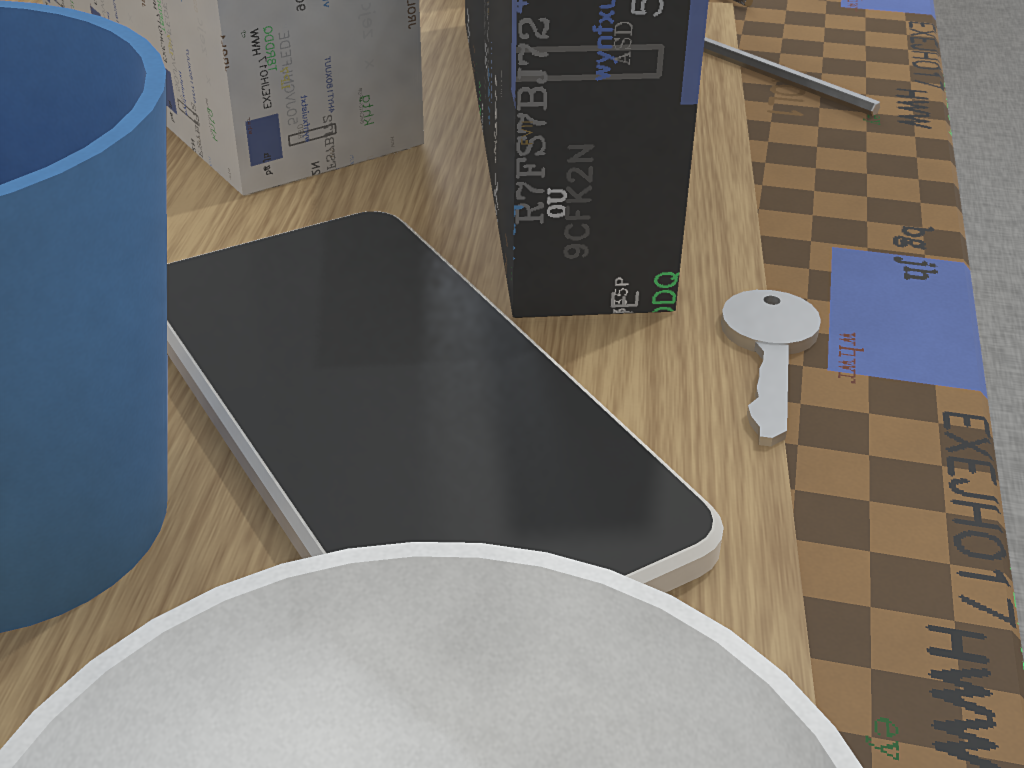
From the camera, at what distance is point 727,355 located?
0.921 feet

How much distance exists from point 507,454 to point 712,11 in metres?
0.277

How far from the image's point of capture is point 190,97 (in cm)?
34.6

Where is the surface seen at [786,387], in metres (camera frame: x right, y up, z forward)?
(0.059, -0.001, 0.266)

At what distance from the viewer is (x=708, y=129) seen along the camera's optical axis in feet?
1.235

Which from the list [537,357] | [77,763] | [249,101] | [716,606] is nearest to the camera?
[77,763]

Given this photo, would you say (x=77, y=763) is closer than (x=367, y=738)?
Yes

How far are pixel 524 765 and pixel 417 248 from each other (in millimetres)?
152

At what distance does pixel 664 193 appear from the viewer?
0.275 meters

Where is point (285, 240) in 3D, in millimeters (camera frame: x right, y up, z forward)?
(-55, 35, 304)

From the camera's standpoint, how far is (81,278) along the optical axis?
0.178 meters

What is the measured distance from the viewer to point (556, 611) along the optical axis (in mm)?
178

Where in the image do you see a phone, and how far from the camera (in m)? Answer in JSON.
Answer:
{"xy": [416, 408], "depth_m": 0.250}

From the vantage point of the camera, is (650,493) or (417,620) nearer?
(417,620)

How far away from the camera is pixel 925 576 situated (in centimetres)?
22.6

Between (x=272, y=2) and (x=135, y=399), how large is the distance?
0.149 metres

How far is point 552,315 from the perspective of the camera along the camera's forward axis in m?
0.292

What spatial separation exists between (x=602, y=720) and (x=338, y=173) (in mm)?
213
